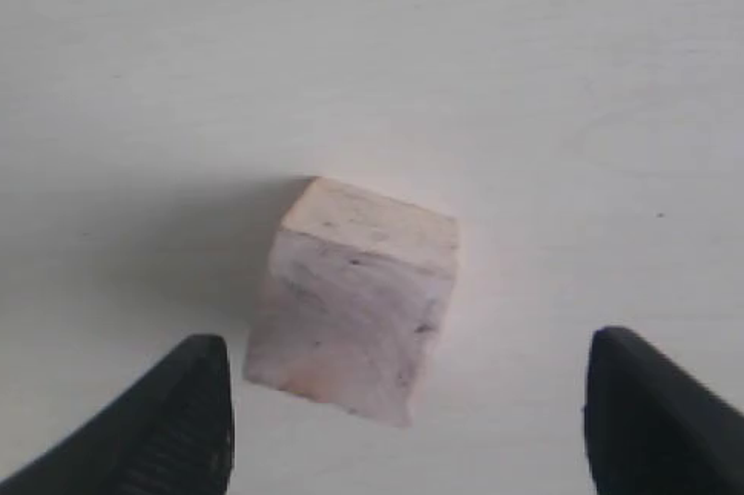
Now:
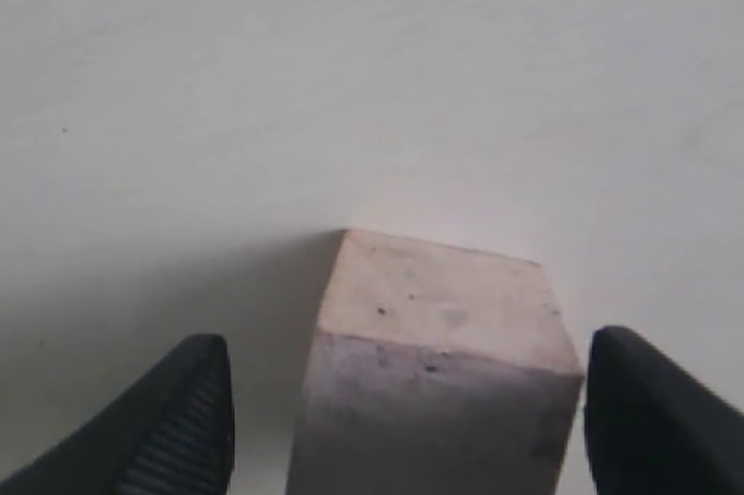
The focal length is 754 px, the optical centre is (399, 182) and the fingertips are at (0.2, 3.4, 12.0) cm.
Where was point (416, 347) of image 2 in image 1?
[345, 246]
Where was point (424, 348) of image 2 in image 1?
[350, 247]
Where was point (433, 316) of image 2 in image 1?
[364, 232]
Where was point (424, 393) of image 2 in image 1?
[348, 277]
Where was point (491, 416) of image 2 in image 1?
[389, 296]
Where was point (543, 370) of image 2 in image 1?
[430, 272]
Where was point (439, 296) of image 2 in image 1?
[372, 224]
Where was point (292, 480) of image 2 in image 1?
[254, 331]
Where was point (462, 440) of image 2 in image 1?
[367, 310]
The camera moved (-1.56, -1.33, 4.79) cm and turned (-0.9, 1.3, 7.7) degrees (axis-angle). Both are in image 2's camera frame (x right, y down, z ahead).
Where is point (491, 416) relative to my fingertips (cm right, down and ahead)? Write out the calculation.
Match in image 1: (389, 296)
Lens distortion: small
Corrected for the turn = (389, 296) rotated by (0.9, -1.3, -7.7) degrees = (387, 285)
Disparity in y = 285 − 416 = -131 px
Pixels from centre = 285 − 182 = 103 px
Depth = (focal length × move down − pixels from centre × move ahead) / disparity = (754 × (-1.33) − 103 × 4.79) / (-131) = (-1002.82 − 493.37) / (-131) = -1496.19 / (-131) = 11.4 cm
Right of the camera = (x − centre x) × depth / focal length = (491 − 399) × 11.4 / 754 = 1.4 cm
Down from the camera = (y − centre y) × depth / focal length = (416 − 182) × 11.4 / 754 = 3.5 cm
From the fingertips = (right, down, depth) − fingertips = (1.4, 3.5, 11.4) − (0.2, 3.4, 12.0) = (1.2, 0.1, -0.6) cm
Would closing now pinch that exact spot? yes
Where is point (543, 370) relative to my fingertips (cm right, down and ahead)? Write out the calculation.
Match in image 1: (430, 272)
Lens distortion: small
Corrected for the turn = (430, 272) rotated by (0.9, -1.3, -7.7) degrees = (424, 256)
Disparity in x = 424 − 543 = -119 px
Pixels from centre = 424 − 399 = 25 px
Depth = (focal length × move right − pixels from centre × move ahead) / disparity = (754 × (-1.56) − 25 × 4.79) / (-119) = (-1176.24 − 119.75) / (-119) = -1295.99 / (-119) = 10.9 cm
Right of the camera = (x − centre x) × depth / focal length = (543 − 399) × 10.9 / 754 = 2.1 cm
Down from the camera = (y − centre y) × depth / focal length = (370 − 182) × 10.9 / 754 = 2.7 cm
From the fingertips = (right, down, depth) − fingertips = (2.1, 2.7, 10.9) − (0.2, 3.4, 12.0) = (1.9, -0.7, -1.1) cm
Would closing now pinch that exact spot? maybe
